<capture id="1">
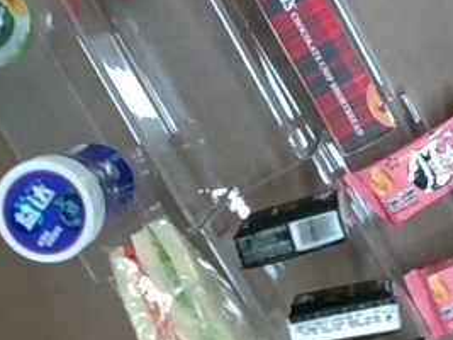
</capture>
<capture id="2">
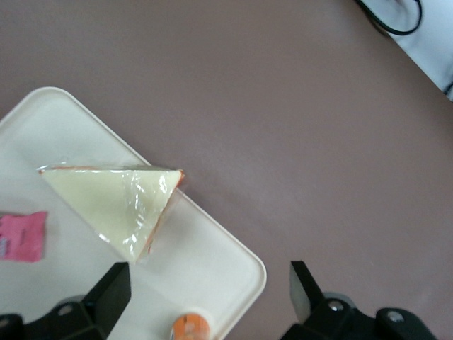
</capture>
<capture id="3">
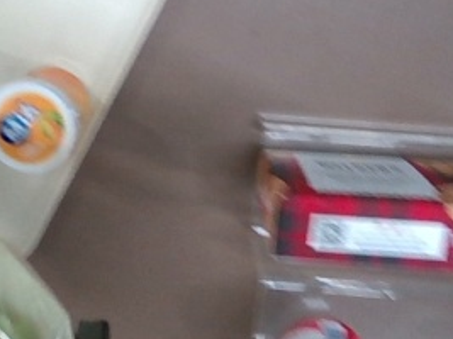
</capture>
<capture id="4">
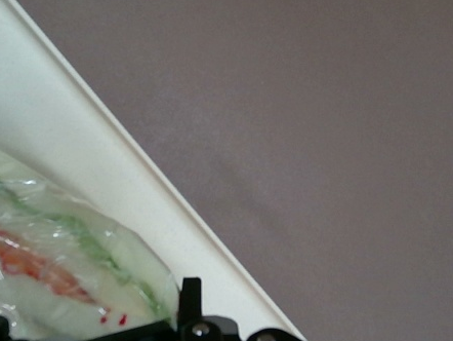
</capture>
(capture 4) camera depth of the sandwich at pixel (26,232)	6.2 inches.
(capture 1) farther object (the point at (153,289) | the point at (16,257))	The point at (16,257).
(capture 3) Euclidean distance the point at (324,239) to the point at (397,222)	1.6 inches.
